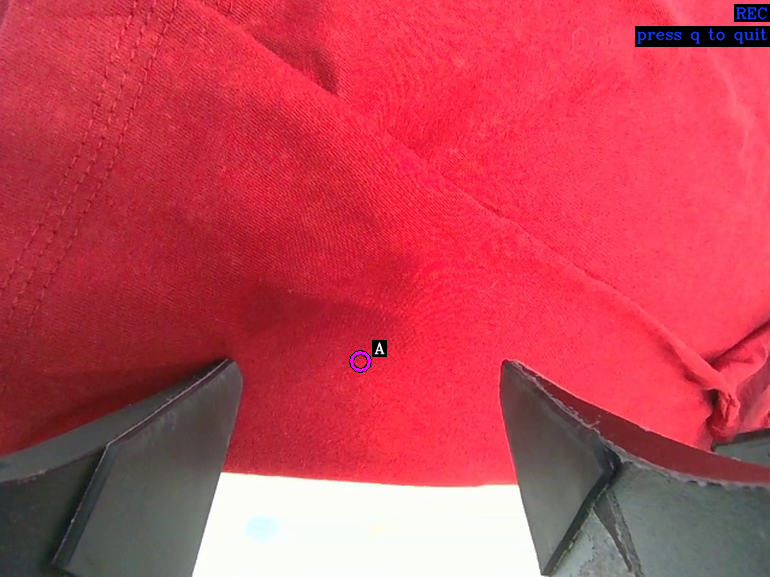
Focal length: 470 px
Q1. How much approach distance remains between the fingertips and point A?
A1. Roughly 0.011 metres ahead of the tips.

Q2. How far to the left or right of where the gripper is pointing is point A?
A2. Maybe 0.003 metres to the left.

